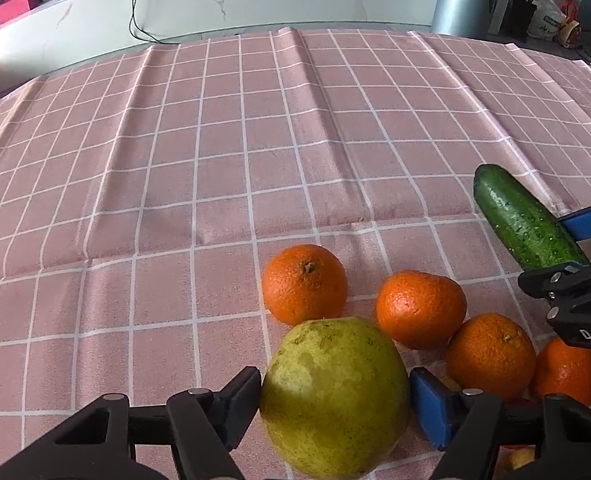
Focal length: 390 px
- Tell me how far into the scene the pink checked cloth at (181, 170) sits, measured from the camera. I need it in centimeters. Reply in plain English.
- Somewhere near 29.0 centimetres.
- Need depth of the yellow-green pear at (337, 398) from the camera. I need it in centimeters. Reply in plain English.
- Estimated at 11.5 centimetres.
- For this image, determine the depth of the cucumber at (524, 219). I need it in centimeters. Reply in plain English.
- It's 19.9 centimetres away.
- What's the camera's distance to pixel (369, 384) (centimeters)? Reply in plain English.
- The camera is 11.6 centimetres from pixel (369, 384).
- Distance from camera: which is greater, pixel (302, 108) or pixel (354, 287)? Reply in plain English.
- I'd go with pixel (302, 108).
- From the camera, how far is pixel (286, 137) (centimeters)? Reply in plain English.
- About 31.2 centimetres from the camera.
- Can you tell how far pixel (41, 288) is from the camera (centimeters)? Reply in plain English.
- Estimated at 22.5 centimetres.
